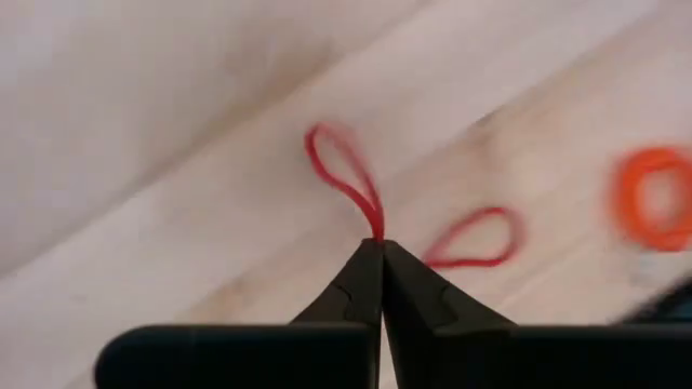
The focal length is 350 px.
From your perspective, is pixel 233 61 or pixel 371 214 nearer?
pixel 233 61

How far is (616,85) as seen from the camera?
13.9cm

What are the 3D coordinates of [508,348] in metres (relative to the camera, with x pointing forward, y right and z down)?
(0.035, 0.016, 0.015)

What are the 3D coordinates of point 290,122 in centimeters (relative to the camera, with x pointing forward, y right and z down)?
(11.8, -2.0, -2.5)

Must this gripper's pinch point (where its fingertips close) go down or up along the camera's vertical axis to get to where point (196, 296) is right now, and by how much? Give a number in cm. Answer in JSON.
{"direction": "down", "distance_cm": 1.9}

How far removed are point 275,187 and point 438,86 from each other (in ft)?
0.22

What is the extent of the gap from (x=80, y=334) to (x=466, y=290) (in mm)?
156

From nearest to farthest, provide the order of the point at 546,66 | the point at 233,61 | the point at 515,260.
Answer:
the point at 233,61, the point at 546,66, the point at 515,260

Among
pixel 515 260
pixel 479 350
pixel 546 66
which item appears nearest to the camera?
pixel 479 350

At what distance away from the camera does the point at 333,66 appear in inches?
4.51

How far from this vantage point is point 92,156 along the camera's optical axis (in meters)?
0.11

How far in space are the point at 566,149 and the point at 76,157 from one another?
17.9cm

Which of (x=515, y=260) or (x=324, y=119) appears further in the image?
(x=515, y=260)

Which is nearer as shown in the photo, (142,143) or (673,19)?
(142,143)

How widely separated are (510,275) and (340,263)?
0.08 meters

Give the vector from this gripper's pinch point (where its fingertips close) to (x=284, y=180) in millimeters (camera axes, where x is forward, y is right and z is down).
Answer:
(15, -33, -25)

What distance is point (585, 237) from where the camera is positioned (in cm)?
16.3

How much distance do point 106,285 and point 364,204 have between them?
3.85 inches

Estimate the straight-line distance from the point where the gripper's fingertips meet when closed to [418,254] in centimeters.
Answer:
4.2

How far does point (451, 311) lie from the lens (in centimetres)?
6.2

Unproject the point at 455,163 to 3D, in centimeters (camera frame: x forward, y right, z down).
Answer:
(13.6, 4.1, -1.3)

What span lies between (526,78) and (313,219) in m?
0.10

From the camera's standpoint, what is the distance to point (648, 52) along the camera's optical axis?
13.6 centimetres

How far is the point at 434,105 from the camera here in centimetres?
12.6

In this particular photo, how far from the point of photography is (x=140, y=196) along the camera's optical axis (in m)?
0.12

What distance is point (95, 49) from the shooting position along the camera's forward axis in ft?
0.33

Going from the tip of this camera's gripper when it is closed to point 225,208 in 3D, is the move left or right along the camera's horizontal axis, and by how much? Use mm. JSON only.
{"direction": "left", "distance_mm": 54}
